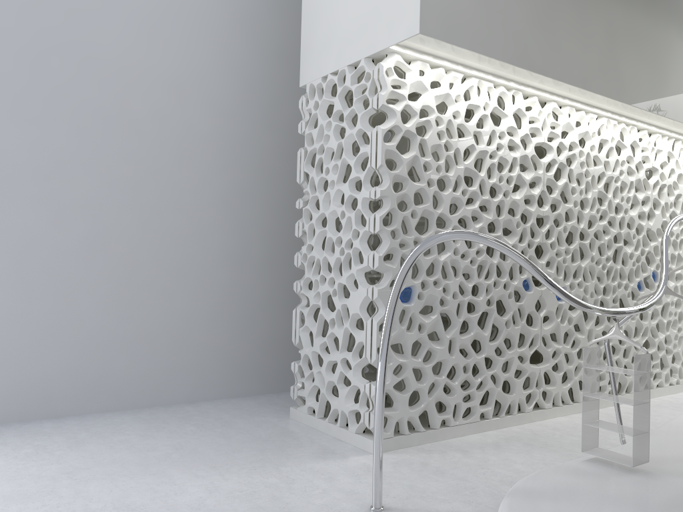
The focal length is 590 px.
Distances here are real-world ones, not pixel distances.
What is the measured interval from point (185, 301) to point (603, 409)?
4.51 metres

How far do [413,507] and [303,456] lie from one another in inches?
44.7

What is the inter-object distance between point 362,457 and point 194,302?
2.53 metres

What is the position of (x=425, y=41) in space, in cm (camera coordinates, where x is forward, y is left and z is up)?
(453, -65, 164)

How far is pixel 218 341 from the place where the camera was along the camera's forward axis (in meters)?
6.20

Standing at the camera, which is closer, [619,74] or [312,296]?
[312,296]

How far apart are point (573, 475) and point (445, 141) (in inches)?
107

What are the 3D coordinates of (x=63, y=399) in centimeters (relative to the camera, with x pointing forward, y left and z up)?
(533, 251, -129)

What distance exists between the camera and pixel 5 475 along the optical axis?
12.6ft

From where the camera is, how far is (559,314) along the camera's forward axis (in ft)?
19.3

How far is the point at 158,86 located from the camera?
5837mm

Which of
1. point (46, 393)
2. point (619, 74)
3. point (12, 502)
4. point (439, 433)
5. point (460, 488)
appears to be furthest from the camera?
point (619, 74)

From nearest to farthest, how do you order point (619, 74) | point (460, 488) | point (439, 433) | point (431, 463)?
point (460, 488) → point (431, 463) → point (439, 433) → point (619, 74)

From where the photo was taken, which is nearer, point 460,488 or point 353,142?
point 460,488

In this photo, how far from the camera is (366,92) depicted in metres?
4.73

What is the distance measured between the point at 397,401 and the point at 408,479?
77 centimetres

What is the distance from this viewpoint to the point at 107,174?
219 inches

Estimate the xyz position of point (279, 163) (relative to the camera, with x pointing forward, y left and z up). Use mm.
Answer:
(6618, 698, 1034)

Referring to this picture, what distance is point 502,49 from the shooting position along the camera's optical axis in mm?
4763

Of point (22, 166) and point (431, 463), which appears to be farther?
point (22, 166)

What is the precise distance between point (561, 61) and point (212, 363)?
444 cm

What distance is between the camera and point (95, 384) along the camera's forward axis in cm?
549

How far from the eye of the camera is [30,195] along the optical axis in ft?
17.0
